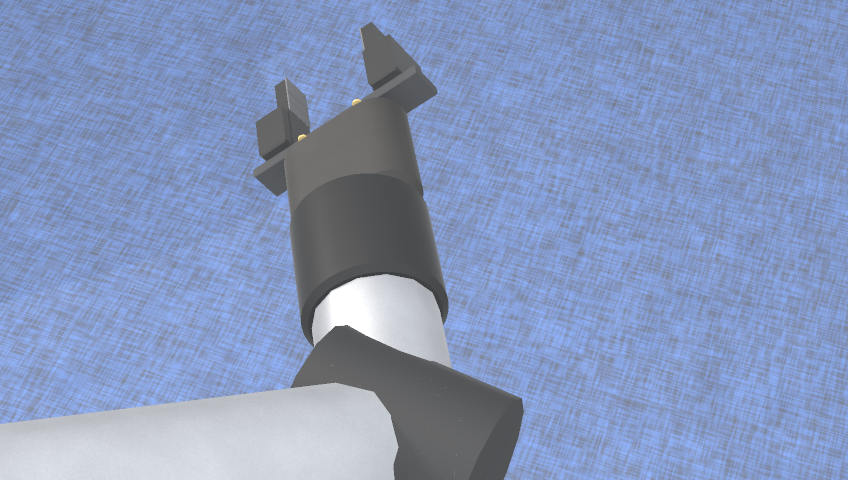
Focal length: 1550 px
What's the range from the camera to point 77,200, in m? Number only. 2.24
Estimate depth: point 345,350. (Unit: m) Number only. 0.63
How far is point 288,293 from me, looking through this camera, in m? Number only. 2.14
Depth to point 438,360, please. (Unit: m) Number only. 0.65
